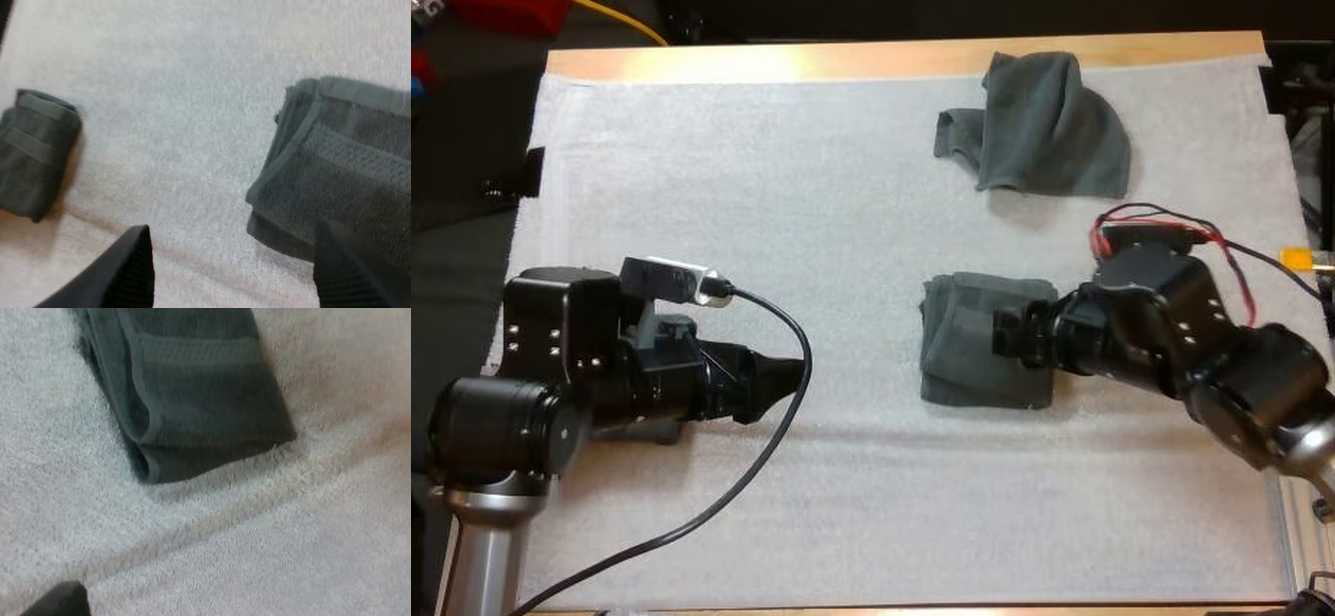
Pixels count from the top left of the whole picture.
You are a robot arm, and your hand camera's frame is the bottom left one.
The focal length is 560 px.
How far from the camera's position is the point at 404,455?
562 mm

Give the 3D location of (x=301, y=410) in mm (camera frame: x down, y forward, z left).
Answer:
(-47, 508, -88)

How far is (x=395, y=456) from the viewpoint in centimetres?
55.4

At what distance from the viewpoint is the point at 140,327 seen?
0.43 metres

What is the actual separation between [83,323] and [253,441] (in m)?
0.16

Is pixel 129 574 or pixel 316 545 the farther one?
pixel 316 545

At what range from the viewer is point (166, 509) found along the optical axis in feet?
1.36

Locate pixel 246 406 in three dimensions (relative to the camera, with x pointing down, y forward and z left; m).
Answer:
(-0.047, 0.468, -0.034)

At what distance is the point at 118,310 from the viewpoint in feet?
1.41

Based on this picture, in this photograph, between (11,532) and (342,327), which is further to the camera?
(342,327)

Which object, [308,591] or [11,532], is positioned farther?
[308,591]

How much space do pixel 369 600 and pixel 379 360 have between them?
0.25 meters

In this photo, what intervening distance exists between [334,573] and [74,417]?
25.2 centimetres

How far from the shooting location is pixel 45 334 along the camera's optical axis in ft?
1.33

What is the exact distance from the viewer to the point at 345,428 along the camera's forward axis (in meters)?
0.53

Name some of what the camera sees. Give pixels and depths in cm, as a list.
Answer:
- folded towel (189,379): 44.7 cm

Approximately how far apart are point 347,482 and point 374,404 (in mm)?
97

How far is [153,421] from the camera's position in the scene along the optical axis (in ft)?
1.36
